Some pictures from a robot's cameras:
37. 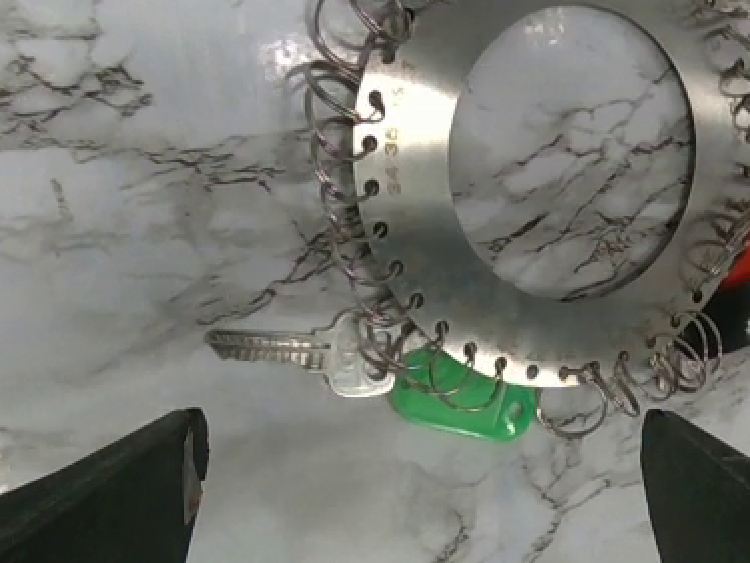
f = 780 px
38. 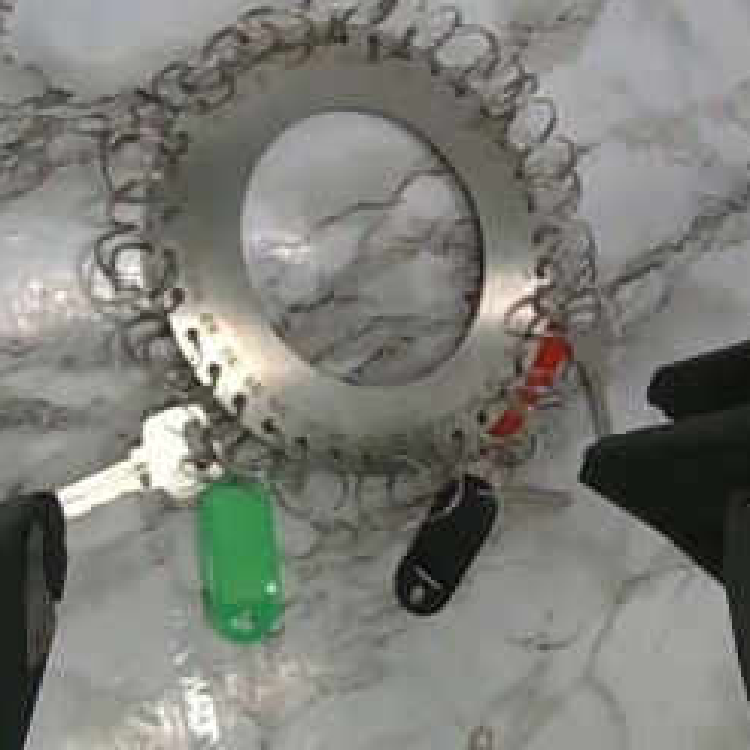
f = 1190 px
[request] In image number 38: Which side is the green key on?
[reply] left
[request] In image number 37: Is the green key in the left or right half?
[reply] right
